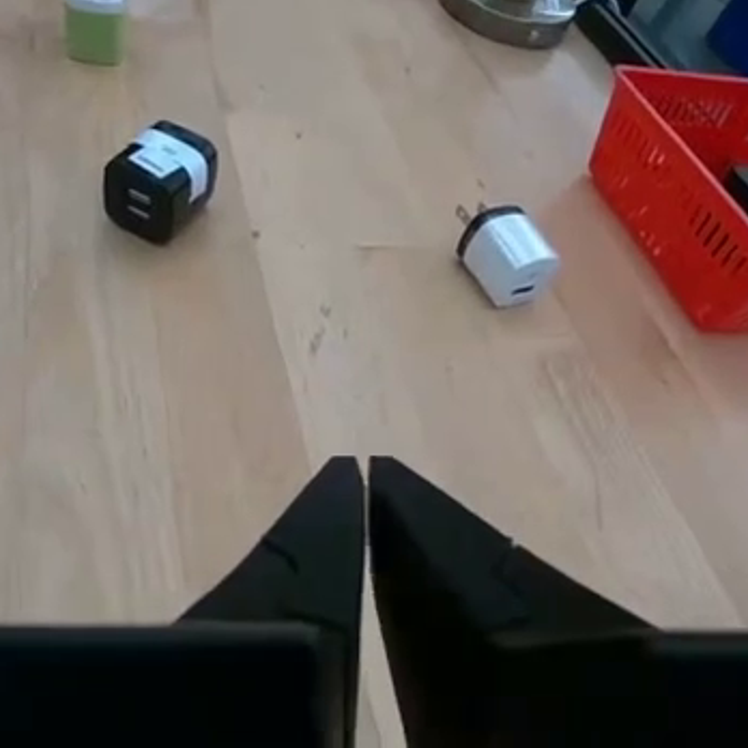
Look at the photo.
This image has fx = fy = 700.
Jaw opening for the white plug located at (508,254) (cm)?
3.4
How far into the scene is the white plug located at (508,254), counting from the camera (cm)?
29.7
